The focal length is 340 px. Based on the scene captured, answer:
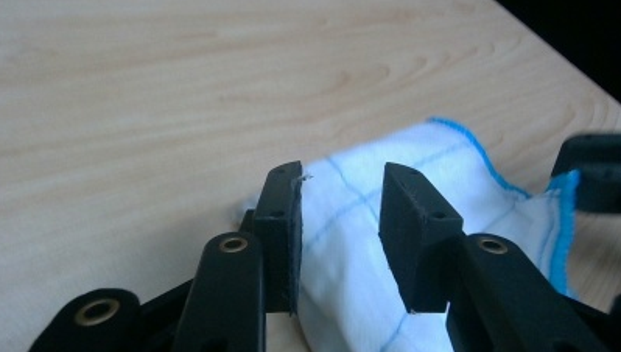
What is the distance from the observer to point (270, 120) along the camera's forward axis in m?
0.198

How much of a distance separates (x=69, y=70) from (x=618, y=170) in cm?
25.9

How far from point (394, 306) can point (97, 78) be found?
186 mm

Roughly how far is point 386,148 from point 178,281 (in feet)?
0.393

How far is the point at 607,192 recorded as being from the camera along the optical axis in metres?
0.140

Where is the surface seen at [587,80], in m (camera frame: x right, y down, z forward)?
(0.312, -0.108, 0.378)

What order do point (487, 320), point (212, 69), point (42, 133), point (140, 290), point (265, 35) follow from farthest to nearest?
point (265, 35), point (212, 69), point (42, 133), point (140, 290), point (487, 320)

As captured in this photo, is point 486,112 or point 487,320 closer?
point 487,320

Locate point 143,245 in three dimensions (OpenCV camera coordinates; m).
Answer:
(-0.068, 0.028, 0.138)

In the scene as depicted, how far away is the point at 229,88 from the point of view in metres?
0.203

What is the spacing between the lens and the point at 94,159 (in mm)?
152

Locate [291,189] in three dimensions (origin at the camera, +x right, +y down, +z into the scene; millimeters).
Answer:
(-5, 3, 83)

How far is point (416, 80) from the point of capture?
0.271 metres

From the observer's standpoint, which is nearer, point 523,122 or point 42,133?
point 42,133

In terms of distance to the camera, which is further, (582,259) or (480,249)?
(582,259)

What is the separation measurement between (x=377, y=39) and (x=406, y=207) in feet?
0.787

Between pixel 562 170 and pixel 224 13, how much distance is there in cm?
23.1

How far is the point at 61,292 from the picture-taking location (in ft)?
0.394

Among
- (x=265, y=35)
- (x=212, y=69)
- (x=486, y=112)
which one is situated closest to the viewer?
(x=212, y=69)

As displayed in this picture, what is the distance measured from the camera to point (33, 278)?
12.0cm

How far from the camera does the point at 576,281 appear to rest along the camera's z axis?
199mm

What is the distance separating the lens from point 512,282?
5.9 centimetres

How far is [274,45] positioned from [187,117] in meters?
0.094
